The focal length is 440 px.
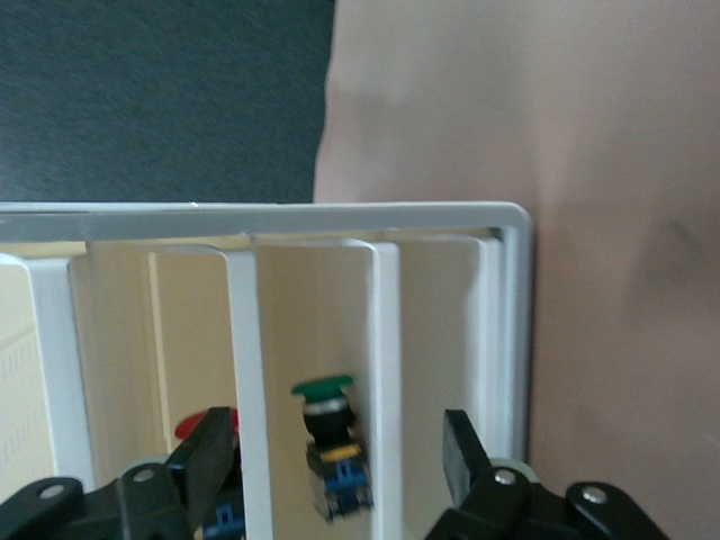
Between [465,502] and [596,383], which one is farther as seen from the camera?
[596,383]

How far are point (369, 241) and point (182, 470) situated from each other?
0.412ft

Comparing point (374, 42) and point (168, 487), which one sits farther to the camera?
point (374, 42)

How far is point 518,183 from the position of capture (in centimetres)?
25.2

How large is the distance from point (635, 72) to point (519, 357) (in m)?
0.148

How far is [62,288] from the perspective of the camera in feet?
0.523

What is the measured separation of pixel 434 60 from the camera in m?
0.331

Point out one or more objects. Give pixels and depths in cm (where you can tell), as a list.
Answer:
- green-capped button [326,446]: 25.6 cm
- red cap [187,428]

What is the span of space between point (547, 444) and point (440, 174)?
19.7 centimetres

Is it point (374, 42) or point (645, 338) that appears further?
point (374, 42)

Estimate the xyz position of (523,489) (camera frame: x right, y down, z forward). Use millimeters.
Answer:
(38, 52, 104)

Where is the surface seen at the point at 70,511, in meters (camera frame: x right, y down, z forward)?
(-0.067, 0.054, 0.099)

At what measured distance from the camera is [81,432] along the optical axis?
166 millimetres

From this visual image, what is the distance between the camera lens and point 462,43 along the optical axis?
0.296 m

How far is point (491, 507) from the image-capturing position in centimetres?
9.6

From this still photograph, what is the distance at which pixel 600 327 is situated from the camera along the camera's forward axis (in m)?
0.204

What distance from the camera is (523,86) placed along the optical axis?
0.244m

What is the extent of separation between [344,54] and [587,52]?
366 mm
